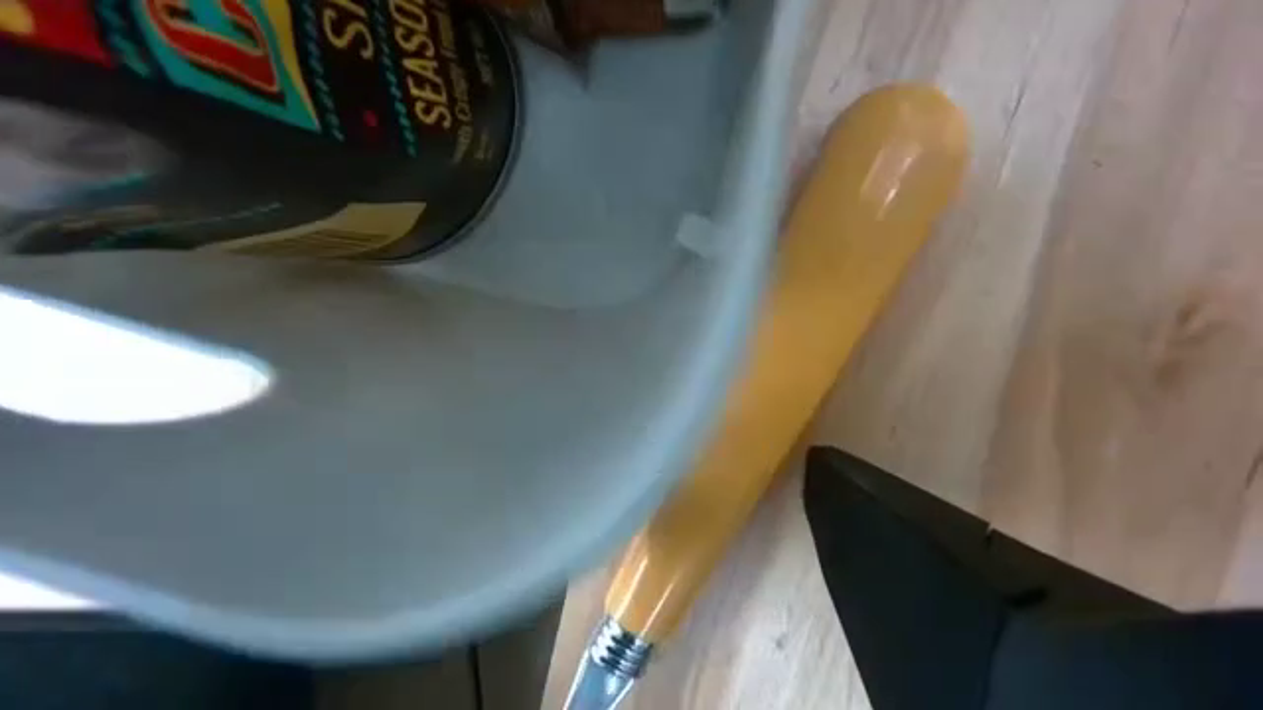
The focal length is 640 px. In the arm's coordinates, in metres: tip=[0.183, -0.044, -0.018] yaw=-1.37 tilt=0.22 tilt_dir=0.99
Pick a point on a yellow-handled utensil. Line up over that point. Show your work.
Yellow-handled utensil: pixel (792, 375)
Spot straight below the gripper: (696, 472)
Gap right in the image ~ 0.015 m
Gap up in the image ~ 0.018 m
Image right, in the arm's axes = (cos(yaw), sin(yaw)) = (cos(-1.37), sin(-1.37)) = (0.199, -0.980)
Image up, in the arm's axes = (-sin(yaw), cos(yaw)) = (0.980, 0.199)
Move = gap right * image right + gap up * image up = 0.015 * (0.199, -0.980) + 0.018 * (0.980, 0.199) = (0.021, -0.011) m
Target = tip + move = (0.183, -0.044) + (0.021, -0.011) = (0.204, -0.055) m
Length of the move = sqrt(0.021**2 + (-0.011)**2) = 0.024 m
Lined up to begin with (within 0.02 m)? 0.024 >= 0.02, so no
